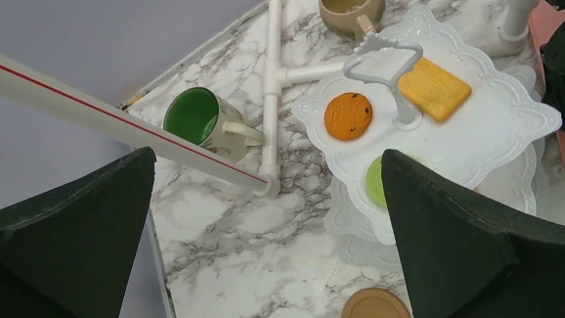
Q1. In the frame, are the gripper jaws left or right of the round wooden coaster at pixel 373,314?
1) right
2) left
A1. 2

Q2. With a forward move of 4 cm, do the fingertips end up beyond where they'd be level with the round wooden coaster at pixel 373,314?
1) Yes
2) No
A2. 1

